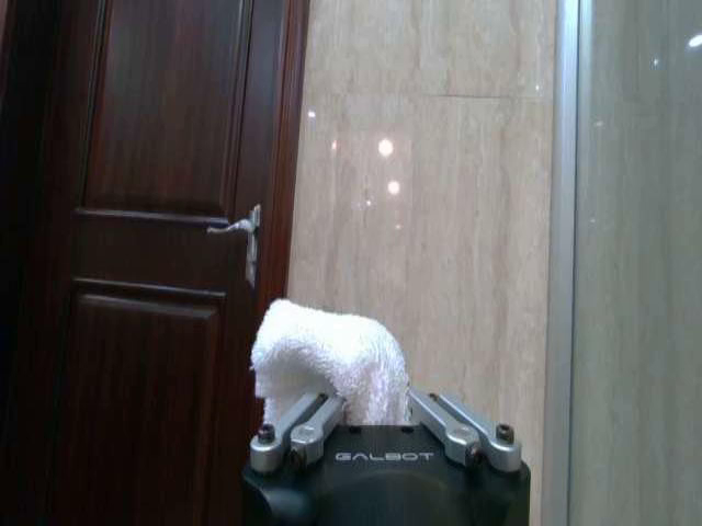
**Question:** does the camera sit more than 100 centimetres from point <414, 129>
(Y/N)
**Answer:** N

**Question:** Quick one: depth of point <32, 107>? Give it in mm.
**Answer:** 903 millimetres

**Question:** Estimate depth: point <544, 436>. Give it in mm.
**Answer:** 617 millimetres

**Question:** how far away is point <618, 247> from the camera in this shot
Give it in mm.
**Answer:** 617 millimetres

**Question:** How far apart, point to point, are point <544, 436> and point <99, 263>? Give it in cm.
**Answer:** 104.1 centimetres

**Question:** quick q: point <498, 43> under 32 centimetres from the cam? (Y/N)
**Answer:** N

